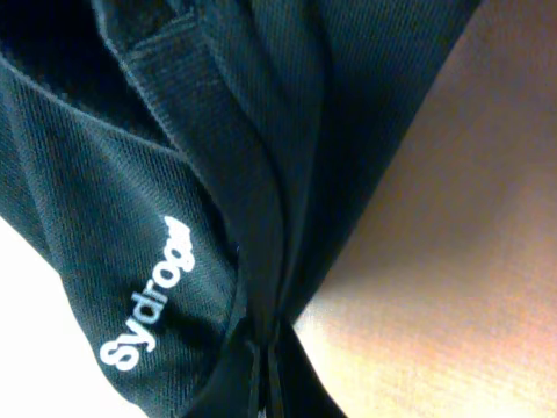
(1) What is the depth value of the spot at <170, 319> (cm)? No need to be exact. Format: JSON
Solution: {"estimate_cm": 10}
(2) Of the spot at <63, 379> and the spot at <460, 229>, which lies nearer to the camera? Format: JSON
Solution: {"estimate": "spot at <460, 229>"}
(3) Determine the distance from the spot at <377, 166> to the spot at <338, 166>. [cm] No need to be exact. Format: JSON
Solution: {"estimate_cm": 1}
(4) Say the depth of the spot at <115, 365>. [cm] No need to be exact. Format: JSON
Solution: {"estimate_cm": 10}
